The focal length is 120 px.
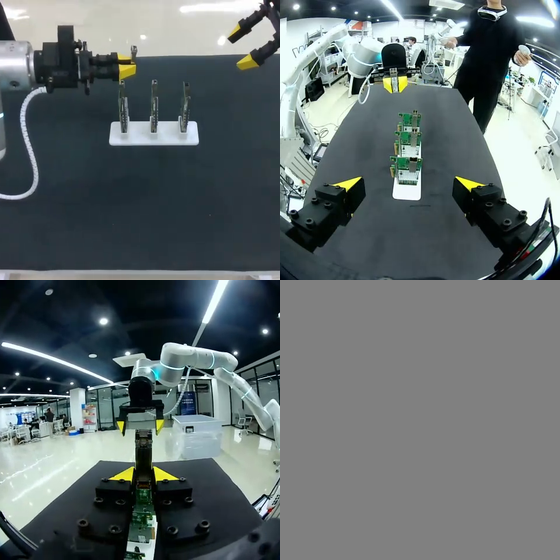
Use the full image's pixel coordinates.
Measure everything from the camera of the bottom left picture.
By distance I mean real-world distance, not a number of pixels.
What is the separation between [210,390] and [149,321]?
4667 millimetres

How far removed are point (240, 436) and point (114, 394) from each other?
5738mm

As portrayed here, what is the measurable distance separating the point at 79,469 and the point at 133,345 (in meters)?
3.148

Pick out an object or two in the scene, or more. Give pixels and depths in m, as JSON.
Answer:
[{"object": "optical module", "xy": [144, 451], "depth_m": 0.109}]

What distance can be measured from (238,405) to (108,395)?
616.8 cm

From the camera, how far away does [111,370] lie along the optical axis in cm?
435.0

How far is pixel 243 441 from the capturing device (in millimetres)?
2607

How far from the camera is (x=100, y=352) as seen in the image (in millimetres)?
2919

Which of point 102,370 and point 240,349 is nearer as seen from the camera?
point 240,349

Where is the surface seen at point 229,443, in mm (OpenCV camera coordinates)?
(2470, 651, 2699)

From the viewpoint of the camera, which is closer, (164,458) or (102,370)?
(164,458)

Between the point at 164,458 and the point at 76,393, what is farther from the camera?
the point at 76,393

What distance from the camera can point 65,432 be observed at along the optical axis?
544.4 cm

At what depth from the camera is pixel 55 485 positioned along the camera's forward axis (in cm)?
146.2

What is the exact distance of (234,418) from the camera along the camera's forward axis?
14.451 ft

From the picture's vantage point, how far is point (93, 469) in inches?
23.83

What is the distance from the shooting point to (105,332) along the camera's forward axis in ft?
6.731

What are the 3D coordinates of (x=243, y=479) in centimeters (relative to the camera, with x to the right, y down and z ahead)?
(153.5, 89.3, 116.3)
